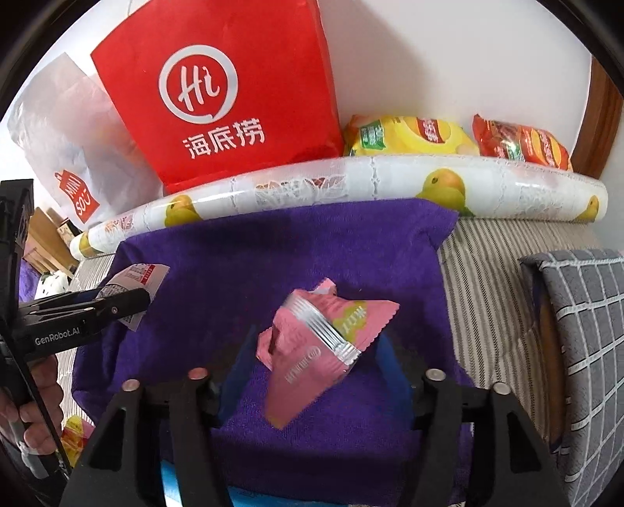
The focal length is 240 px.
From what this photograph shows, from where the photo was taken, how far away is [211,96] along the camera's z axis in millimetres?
160

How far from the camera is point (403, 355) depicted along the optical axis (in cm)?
8.6

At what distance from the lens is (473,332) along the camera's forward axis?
0.494 feet

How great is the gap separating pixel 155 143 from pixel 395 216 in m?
0.264

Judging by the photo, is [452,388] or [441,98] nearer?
[452,388]

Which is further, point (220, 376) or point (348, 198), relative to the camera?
point (348, 198)

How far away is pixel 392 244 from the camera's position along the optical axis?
17.0 centimetres

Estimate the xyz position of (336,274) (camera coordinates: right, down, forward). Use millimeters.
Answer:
(15, 7, 186)

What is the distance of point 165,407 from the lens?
6.1 centimetres

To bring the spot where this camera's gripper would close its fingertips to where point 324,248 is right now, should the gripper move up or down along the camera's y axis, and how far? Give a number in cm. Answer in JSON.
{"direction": "up", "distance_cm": 5.0}

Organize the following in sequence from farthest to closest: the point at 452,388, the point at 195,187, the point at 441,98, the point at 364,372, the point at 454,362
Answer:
1. the point at 441,98
2. the point at 195,187
3. the point at 364,372
4. the point at 454,362
5. the point at 452,388

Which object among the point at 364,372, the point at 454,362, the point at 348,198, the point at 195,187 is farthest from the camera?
the point at 195,187

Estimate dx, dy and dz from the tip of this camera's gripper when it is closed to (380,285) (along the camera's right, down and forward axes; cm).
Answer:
(4.5, -2.2, 4.0)

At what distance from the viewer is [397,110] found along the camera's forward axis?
0.262m

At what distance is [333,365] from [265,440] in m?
0.084

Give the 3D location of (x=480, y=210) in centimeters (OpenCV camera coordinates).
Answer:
(15.3, -5.2, 18.2)

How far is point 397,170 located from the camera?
0.176 metres

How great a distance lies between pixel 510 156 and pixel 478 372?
0.851 feet

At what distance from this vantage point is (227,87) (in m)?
0.154

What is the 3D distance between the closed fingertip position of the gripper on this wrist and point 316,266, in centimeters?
7.4

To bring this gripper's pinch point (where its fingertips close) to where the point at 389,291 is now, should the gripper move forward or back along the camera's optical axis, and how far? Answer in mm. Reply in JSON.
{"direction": "forward", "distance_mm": 34}

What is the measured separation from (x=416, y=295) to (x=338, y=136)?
0.168 metres

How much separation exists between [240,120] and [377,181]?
0.447 ft

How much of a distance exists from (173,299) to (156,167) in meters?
0.166

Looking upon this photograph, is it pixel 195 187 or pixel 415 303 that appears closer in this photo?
pixel 415 303

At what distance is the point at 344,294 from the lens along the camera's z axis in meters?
0.176

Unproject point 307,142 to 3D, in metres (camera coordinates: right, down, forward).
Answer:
(-0.009, -0.115, 0.204)
